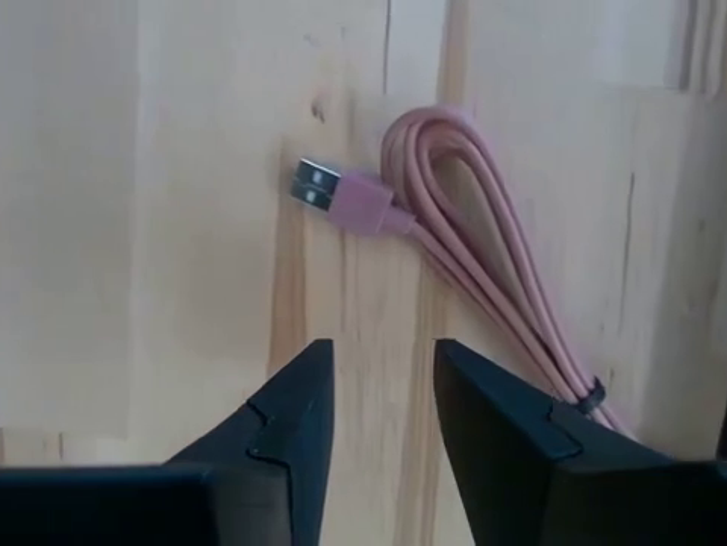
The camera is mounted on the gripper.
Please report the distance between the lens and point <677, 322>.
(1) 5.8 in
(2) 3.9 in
1
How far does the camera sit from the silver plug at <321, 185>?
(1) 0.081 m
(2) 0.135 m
2
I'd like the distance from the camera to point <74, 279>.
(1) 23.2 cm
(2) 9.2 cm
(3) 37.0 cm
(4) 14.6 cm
4
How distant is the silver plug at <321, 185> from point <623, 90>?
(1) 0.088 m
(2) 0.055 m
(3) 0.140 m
1
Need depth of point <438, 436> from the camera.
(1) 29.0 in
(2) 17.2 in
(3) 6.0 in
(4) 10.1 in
3
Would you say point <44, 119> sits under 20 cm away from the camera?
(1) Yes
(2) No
1
